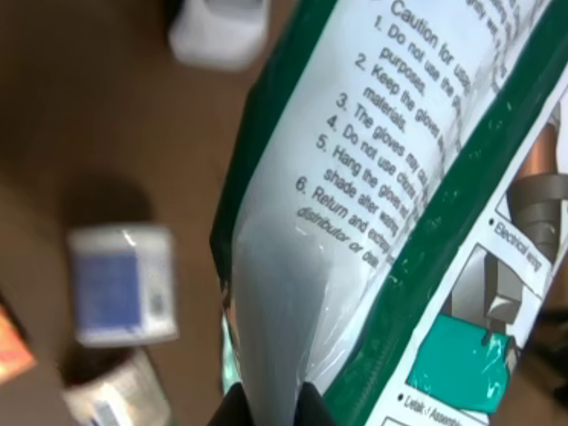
depth diff the point at (168, 138) - the point at (12, 376): 11.7cm
nearest pick (the point at (90, 391), the point at (190, 254)): The point at (90, 391)
the point at (197, 51) z-depth: 50.2cm
z offset the point at (272, 8) from the point at (183, 138): 10.3cm
the point at (90, 391) → the point at (197, 51) length: 33.5cm
